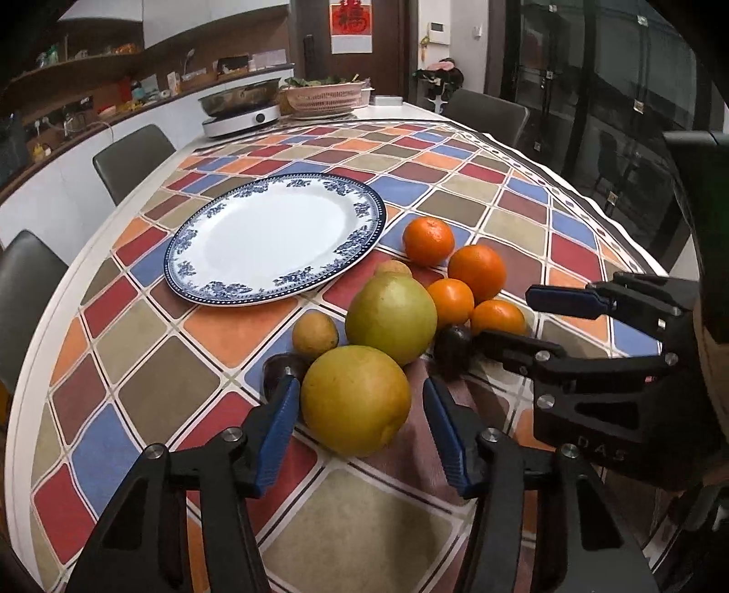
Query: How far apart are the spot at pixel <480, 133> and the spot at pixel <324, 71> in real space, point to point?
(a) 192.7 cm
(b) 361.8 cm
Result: (a) 192.7 cm
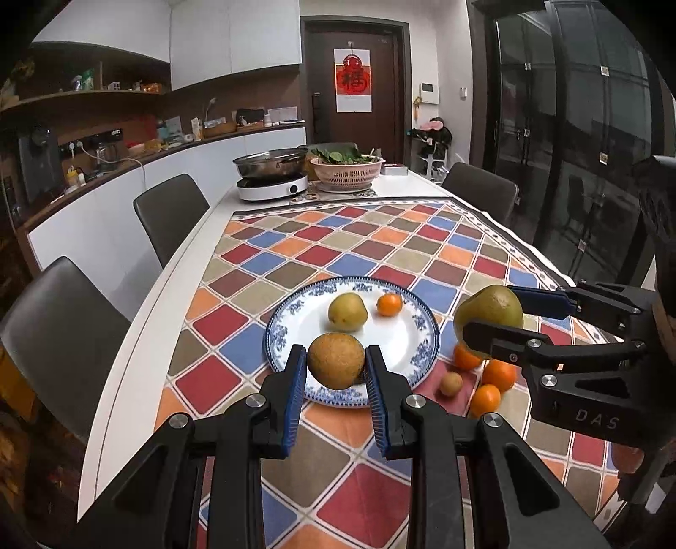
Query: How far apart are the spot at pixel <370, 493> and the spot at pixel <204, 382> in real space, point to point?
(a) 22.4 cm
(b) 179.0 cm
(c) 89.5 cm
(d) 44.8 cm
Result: (a) 22.4 cm
